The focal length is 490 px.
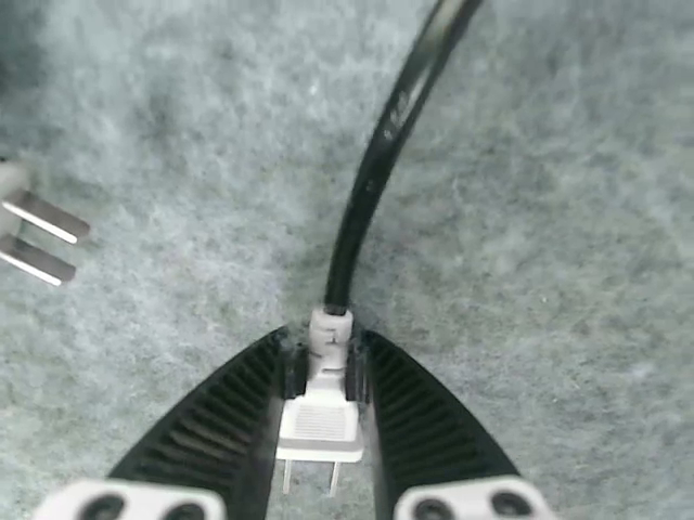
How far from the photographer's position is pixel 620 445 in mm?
134

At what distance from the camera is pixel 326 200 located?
0.100 meters

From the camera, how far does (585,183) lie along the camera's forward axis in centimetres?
9.6

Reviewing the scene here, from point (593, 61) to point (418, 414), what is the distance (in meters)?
0.071

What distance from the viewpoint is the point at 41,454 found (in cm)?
14.5

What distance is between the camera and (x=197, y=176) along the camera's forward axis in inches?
3.88

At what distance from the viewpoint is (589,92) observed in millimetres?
87

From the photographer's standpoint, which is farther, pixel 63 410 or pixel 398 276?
pixel 63 410

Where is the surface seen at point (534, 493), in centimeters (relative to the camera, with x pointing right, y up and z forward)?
(2.7, -3.6, 7.6)

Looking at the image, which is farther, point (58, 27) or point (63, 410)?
point (63, 410)

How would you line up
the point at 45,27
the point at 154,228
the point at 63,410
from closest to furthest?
1. the point at 45,27
2. the point at 154,228
3. the point at 63,410

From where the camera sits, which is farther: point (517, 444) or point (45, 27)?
point (517, 444)

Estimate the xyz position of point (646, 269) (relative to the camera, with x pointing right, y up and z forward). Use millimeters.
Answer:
(62, -2, 105)

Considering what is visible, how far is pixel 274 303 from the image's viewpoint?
11.4 cm

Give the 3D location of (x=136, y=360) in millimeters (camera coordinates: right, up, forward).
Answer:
(-57, -25, 125)

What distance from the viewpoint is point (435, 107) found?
90 mm

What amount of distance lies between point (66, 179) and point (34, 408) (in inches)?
2.93

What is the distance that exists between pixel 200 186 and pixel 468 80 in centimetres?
5.6

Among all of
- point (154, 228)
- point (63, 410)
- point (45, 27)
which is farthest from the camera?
point (63, 410)

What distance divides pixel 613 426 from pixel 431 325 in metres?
0.060

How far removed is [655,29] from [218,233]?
0.293 feet

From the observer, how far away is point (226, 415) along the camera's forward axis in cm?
9.3

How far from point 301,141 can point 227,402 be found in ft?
0.174
